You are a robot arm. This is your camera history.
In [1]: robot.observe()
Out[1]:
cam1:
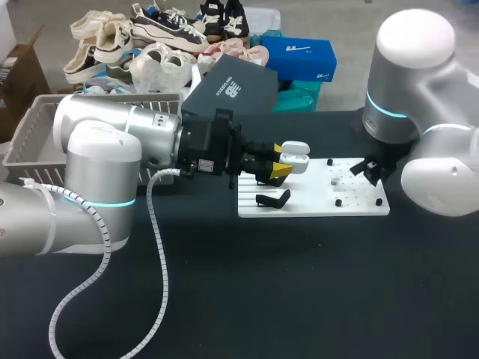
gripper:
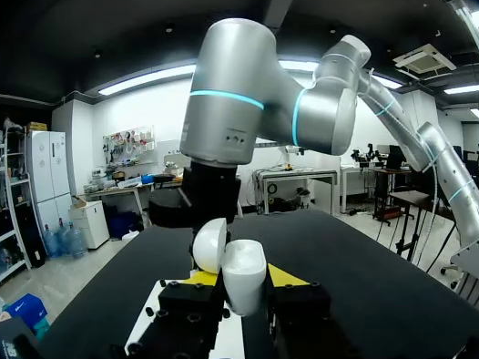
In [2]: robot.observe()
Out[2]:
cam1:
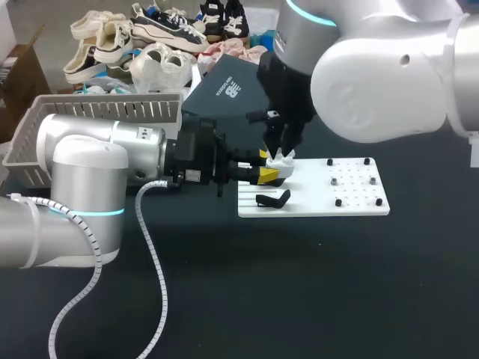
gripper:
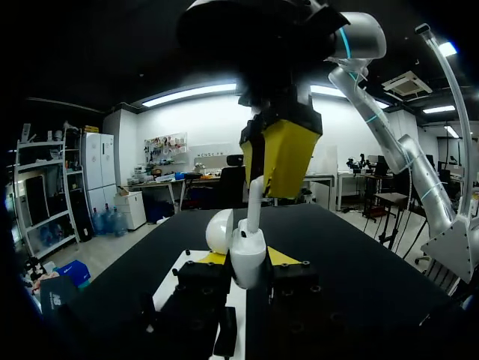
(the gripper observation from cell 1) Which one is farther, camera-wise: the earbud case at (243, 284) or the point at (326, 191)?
the point at (326, 191)
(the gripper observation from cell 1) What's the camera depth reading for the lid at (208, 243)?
~0.4ft
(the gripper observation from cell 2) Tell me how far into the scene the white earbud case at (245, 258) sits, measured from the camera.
~0.3ft
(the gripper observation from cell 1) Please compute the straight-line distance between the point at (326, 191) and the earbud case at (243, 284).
~9.8ft
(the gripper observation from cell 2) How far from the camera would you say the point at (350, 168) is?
~9.8ft
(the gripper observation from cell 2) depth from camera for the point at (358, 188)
~10.1ft
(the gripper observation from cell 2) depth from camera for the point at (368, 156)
~9.5ft
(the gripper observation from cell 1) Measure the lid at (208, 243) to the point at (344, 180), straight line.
~10.2ft
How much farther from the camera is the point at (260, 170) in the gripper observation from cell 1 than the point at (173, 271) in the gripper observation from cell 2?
8.1ft
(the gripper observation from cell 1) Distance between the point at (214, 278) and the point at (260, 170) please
~8.6ft
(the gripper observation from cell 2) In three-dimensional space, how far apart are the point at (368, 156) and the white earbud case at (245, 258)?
~13.2ft
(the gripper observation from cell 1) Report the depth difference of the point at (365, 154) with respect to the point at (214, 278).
~8.3ft
